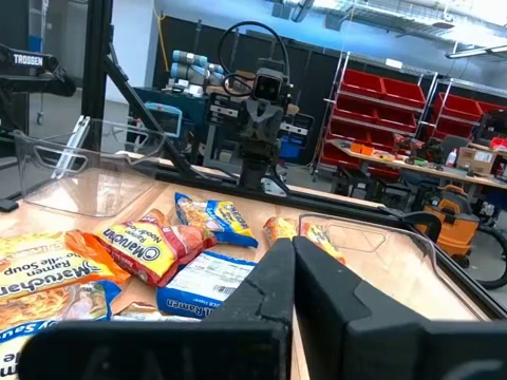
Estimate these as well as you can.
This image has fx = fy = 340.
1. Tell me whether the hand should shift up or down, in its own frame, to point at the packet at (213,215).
It's down.
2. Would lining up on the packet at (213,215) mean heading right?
No.
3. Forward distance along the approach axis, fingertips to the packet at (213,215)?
0.402 m from the fingertips.
